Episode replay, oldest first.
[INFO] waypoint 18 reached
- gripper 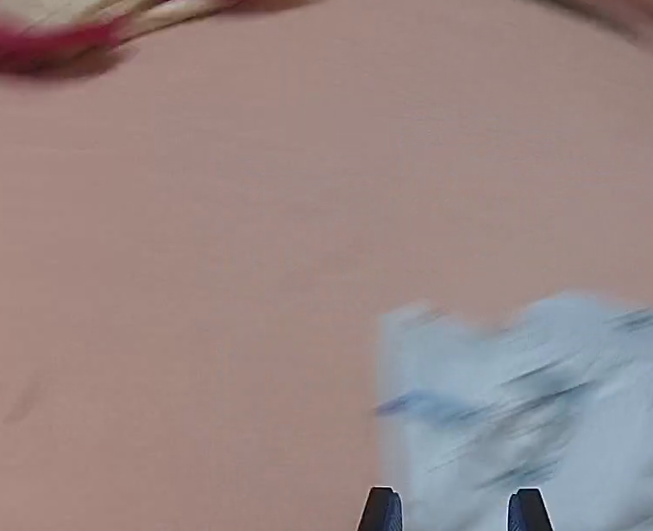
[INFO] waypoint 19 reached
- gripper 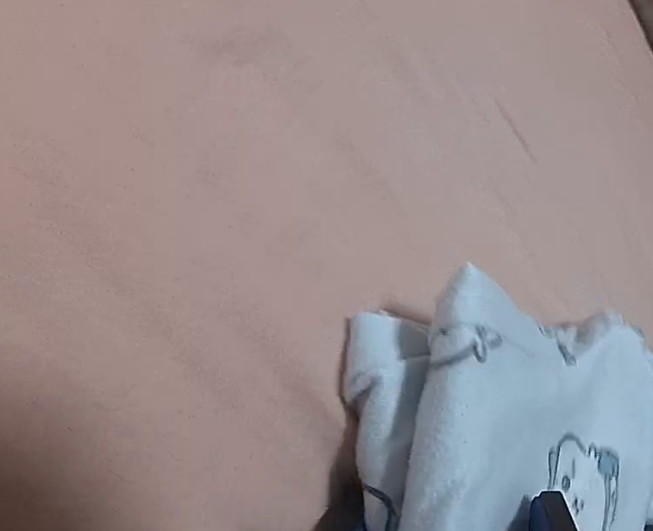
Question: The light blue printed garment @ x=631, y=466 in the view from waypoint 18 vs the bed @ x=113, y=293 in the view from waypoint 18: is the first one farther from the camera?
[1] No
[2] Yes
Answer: [1] No

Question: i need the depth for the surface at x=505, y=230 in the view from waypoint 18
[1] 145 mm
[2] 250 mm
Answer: [2] 250 mm

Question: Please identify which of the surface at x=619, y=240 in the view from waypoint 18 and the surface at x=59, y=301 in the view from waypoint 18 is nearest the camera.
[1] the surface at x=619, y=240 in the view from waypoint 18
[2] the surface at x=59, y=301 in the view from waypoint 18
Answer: [2] the surface at x=59, y=301 in the view from waypoint 18

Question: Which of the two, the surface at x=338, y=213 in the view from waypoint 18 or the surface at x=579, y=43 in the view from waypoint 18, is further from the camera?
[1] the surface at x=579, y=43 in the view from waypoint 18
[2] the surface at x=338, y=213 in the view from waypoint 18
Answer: [1] the surface at x=579, y=43 in the view from waypoint 18

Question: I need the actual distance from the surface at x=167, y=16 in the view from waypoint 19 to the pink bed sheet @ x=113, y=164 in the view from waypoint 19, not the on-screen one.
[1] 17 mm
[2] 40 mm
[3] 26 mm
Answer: [2] 40 mm

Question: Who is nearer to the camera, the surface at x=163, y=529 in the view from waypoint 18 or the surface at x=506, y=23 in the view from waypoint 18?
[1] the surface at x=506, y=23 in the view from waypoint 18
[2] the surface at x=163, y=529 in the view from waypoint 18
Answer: [2] the surface at x=163, y=529 in the view from waypoint 18

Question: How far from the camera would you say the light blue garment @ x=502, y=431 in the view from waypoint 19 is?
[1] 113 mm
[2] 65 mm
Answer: [1] 113 mm

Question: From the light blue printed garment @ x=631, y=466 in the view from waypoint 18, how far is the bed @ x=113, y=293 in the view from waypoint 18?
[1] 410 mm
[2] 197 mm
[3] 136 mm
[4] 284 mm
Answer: [2] 197 mm

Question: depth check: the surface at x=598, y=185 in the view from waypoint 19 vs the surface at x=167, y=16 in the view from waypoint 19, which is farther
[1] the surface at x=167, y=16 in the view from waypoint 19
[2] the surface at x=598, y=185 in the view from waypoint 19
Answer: [2] the surface at x=598, y=185 in the view from waypoint 19

